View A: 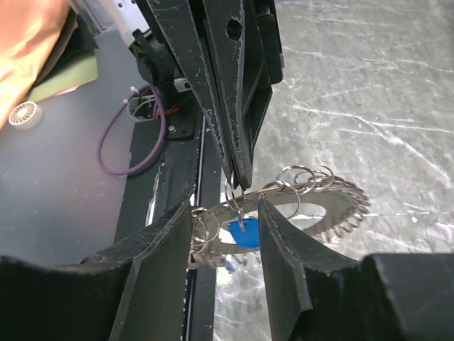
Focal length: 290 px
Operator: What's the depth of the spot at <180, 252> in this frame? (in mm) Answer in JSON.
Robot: {"estimate_mm": 117}
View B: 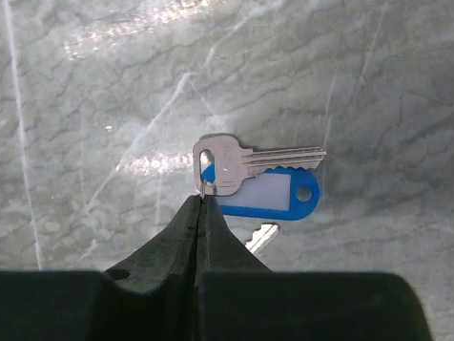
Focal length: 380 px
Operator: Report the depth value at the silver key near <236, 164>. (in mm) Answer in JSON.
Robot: {"estimate_mm": 156}
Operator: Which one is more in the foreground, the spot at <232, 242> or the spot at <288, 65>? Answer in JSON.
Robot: {"estimate": "spot at <232, 242>"}
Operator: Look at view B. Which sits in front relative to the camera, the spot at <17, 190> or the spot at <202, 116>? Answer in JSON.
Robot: {"estimate": "spot at <202, 116>"}
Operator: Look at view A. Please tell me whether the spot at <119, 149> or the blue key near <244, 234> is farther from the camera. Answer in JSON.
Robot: {"estimate": "spot at <119, 149>"}
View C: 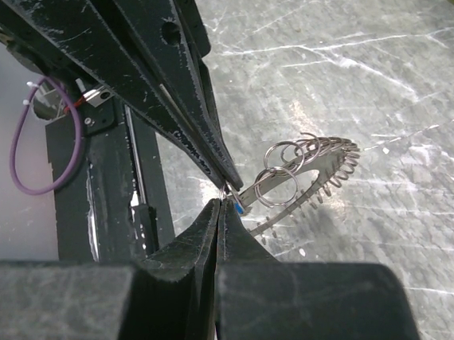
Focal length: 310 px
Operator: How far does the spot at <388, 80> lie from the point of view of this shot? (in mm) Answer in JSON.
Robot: {"estimate_mm": 359}
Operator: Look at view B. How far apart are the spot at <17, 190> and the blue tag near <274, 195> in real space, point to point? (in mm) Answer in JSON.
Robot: {"estimate_mm": 139}
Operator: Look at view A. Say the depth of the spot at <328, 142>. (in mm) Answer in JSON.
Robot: {"estimate_mm": 432}
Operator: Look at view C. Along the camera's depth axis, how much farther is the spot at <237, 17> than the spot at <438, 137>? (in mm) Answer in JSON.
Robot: {"estimate_mm": 120}
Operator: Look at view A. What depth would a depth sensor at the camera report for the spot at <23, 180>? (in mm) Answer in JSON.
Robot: {"estimate_mm": 520}
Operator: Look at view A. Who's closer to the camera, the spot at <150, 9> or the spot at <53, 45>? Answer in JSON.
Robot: {"estimate": "spot at <150, 9>"}
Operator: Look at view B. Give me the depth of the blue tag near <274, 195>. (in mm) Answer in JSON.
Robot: {"estimate_mm": 158}
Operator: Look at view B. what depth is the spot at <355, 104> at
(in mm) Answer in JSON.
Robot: {"estimate_mm": 138}
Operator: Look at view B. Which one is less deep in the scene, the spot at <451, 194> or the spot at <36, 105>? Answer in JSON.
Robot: {"estimate": "spot at <451, 194>"}
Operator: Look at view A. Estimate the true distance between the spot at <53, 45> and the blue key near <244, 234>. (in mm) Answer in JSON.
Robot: {"estimate_mm": 748}
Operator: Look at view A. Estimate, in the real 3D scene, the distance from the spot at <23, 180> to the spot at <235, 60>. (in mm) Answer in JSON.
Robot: {"estimate_mm": 536}
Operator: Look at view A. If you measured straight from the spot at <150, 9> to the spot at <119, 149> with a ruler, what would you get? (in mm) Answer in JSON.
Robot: {"estimate_mm": 387}
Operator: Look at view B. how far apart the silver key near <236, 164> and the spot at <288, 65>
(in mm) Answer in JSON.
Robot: {"estimate_mm": 45}
